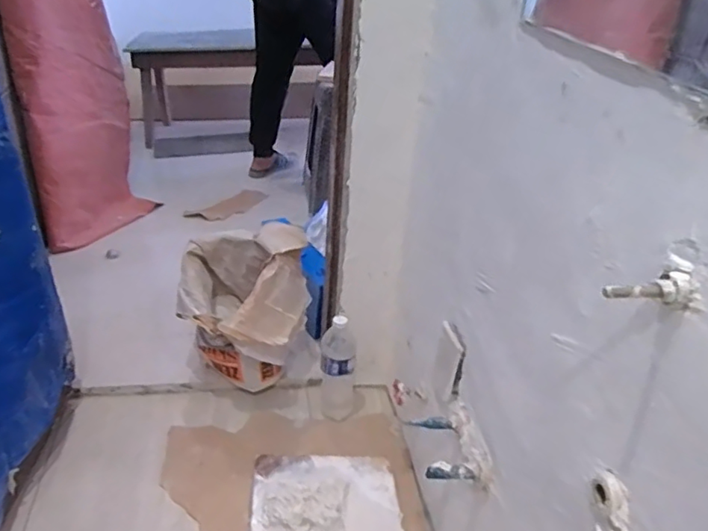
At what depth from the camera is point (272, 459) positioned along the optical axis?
1183mm

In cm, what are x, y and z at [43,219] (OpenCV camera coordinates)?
(-106.4, -16.0, 178.3)

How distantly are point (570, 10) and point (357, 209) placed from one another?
1.380 metres

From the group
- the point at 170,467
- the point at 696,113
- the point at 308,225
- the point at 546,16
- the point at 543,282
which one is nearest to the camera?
the point at 696,113

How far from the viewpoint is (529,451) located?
0.737 metres

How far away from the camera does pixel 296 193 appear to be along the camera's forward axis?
7.241 feet

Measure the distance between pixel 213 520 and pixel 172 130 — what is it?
2101mm

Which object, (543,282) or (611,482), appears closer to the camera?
(611,482)

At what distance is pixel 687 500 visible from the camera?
0.487m

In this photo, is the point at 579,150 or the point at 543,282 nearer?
the point at 579,150

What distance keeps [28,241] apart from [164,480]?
22.65 inches

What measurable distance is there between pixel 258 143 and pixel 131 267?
846 millimetres

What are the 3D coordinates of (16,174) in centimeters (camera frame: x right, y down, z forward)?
(-61.2, -16.8, 93.6)

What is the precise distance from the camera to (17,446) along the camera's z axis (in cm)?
98.7

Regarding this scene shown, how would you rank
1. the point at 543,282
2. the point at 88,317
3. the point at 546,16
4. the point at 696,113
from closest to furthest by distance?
1. the point at 696,113
2. the point at 543,282
3. the point at 88,317
4. the point at 546,16

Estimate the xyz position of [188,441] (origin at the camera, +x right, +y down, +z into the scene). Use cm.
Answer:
(-38.2, 40.7, 123.4)

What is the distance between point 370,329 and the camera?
1314mm

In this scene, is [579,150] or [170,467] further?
[170,467]

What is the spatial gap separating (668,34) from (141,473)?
6.355 feet

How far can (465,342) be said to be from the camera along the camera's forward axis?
92.4 cm

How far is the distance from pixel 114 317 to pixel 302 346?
65.1cm

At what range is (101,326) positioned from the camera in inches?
63.68

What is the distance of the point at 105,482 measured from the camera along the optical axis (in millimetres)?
1128
